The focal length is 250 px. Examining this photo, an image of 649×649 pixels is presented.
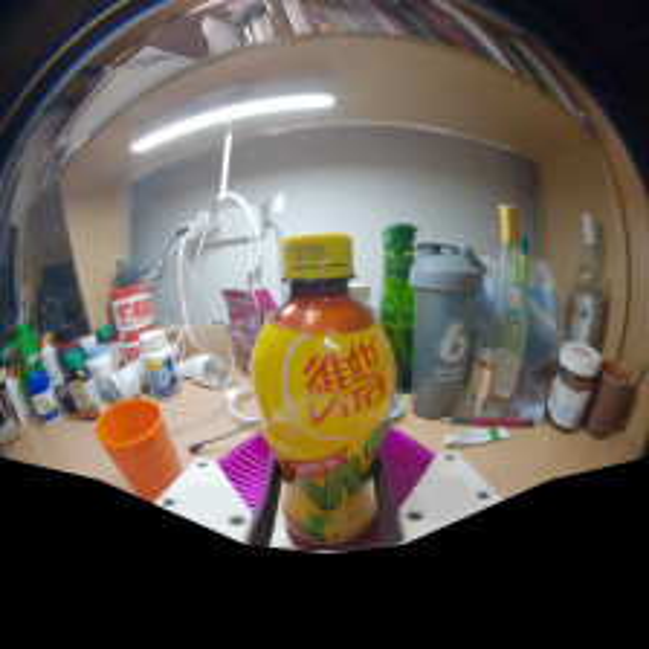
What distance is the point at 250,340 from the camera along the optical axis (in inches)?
15.43

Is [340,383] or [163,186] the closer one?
[340,383]

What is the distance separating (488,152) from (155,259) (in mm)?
929

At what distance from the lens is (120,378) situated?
0.304 metres

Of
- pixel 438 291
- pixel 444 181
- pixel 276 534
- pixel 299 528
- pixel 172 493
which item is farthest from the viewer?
pixel 444 181

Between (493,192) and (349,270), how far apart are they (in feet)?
2.010

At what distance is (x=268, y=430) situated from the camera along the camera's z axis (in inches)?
3.79

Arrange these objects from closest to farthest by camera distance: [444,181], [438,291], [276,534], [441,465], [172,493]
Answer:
[172,493] < [441,465] < [276,534] < [438,291] < [444,181]

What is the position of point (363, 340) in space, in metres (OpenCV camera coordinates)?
(0.013, 0.006, 0.087)

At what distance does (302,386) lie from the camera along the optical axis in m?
0.082

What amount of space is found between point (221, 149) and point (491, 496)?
0.724 m

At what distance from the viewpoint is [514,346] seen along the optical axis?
24.4 cm

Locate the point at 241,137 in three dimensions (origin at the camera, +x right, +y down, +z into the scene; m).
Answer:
(-0.174, -0.383, 0.394)

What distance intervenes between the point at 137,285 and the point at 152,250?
0.682 ft

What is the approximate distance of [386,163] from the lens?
46.7 centimetres

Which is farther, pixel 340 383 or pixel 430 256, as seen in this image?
pixel 430 256

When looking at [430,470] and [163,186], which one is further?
[163,186]

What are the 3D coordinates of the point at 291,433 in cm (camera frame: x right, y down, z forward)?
(-1.3, 4.1, 8.7)

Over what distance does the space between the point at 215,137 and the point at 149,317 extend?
0.398m

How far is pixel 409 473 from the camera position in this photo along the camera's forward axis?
8.5 cm

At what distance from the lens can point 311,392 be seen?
0.081m

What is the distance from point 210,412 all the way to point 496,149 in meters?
0.849

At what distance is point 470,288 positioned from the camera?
24.1 centimetres
